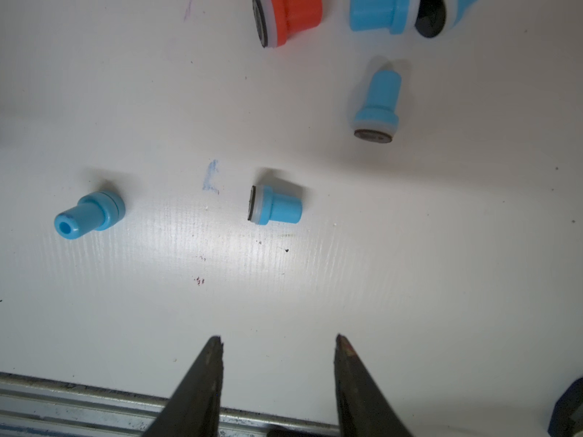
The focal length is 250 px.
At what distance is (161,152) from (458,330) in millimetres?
280

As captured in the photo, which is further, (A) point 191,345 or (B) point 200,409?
(A) point 191,345

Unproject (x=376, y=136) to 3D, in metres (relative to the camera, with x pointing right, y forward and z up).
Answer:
(0.051, 0.152, 0.047)

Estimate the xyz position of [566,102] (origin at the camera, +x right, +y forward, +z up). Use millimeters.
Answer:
(180, 170, 71)

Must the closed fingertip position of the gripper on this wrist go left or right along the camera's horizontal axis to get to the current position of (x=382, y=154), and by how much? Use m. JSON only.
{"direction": "right", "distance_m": 0.068}

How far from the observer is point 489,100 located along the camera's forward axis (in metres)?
0.168

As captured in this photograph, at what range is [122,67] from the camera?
154mm

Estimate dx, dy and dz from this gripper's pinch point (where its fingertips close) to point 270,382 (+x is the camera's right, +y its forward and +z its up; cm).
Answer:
(-1.6, 14.2, -9.9)

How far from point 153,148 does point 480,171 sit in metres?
0.234

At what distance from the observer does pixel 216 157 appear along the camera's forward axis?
173 mm

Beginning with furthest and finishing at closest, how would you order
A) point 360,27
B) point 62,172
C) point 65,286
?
point 65,286 > point 62,172 > point 360,27

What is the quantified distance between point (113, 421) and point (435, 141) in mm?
391

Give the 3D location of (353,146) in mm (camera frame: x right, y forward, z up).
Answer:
(43, 174, 47)

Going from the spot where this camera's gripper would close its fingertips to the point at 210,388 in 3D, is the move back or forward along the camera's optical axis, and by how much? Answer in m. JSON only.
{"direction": "back", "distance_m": 0.018}

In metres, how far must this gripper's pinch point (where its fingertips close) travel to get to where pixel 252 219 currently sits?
0.089

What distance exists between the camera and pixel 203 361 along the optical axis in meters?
0.078

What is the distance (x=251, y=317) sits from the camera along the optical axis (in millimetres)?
215

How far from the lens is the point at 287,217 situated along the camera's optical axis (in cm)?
17.3

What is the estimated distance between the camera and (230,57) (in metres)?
0.154

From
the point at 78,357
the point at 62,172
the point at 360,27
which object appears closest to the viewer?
the point at 360,27

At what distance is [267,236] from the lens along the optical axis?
19.3 cm

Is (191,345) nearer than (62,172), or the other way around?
(62,172)

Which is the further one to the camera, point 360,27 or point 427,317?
point 427,317

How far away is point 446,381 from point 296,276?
0.577ft

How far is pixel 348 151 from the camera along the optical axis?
0.175 meters

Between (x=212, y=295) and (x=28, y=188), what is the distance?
16.0 cm

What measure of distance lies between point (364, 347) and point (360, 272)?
7.2 cm
